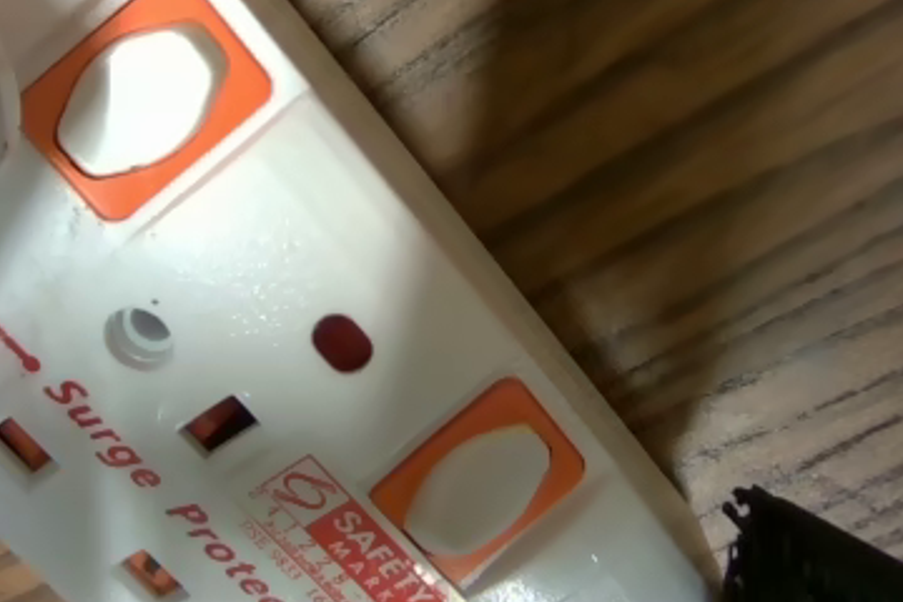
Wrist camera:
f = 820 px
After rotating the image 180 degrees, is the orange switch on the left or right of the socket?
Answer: right
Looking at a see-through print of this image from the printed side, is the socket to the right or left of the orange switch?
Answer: right
